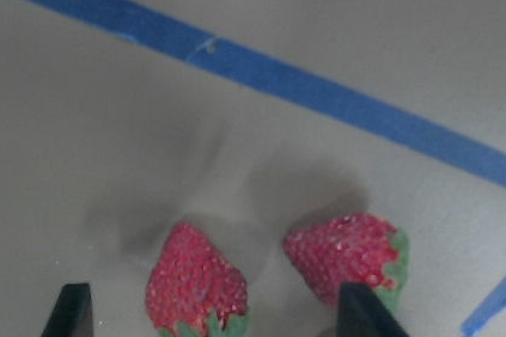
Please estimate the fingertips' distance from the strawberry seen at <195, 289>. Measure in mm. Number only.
8
